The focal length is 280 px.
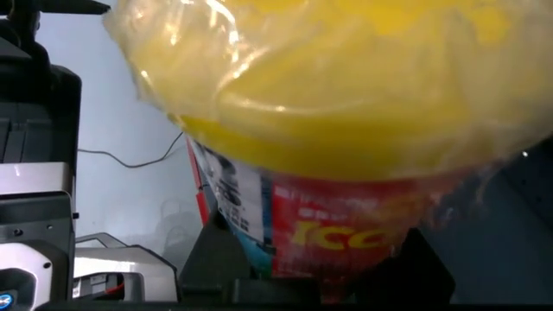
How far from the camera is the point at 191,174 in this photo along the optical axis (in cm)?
123.9

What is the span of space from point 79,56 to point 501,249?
176.4 centimetres

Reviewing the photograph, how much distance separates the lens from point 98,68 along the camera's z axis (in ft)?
4.643

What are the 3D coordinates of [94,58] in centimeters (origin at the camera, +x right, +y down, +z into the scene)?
(-91.3, -48.9, 143.6)

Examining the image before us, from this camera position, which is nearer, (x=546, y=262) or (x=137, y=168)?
(x=546, y=262)

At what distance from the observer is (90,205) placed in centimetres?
111.2

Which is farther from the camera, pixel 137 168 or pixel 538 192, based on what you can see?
pixel 137 168

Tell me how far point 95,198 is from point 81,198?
52 millimetres

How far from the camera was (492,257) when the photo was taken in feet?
1.003

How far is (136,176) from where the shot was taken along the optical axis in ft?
3.949

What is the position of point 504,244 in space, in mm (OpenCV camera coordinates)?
(264, 104, 319)

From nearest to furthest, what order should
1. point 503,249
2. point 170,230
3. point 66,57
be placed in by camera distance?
point 503,249, point 170,230, point 66,57

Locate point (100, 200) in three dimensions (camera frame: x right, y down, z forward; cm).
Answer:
(-69.2, 18.8, 112.8)

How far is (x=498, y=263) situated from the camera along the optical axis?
30.3cm

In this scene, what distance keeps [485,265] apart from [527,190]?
0.421 feet

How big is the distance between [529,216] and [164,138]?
4.166ft

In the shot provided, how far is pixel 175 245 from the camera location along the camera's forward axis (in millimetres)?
1079

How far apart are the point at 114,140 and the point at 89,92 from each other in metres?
0.298

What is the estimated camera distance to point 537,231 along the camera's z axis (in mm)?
341

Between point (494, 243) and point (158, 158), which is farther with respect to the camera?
point (158, 158)

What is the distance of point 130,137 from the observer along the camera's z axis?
127.7 centimetres

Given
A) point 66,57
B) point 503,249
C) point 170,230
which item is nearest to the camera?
point 503,249

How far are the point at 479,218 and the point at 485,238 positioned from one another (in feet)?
0.075
